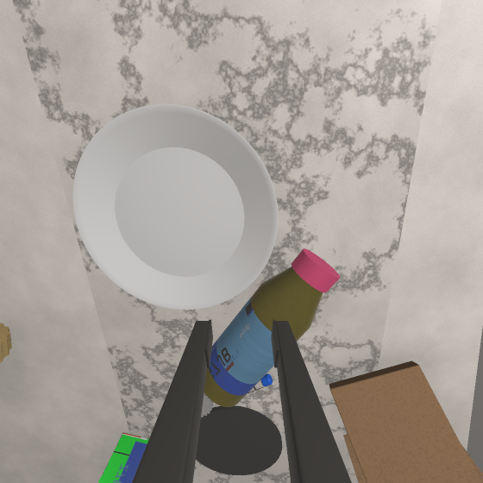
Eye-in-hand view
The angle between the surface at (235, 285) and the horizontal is 27 deg.
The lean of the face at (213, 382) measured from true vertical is 58 deg.
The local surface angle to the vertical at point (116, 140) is 64 deg.
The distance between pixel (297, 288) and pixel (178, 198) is 4 inches.
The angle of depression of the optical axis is 71 deg.
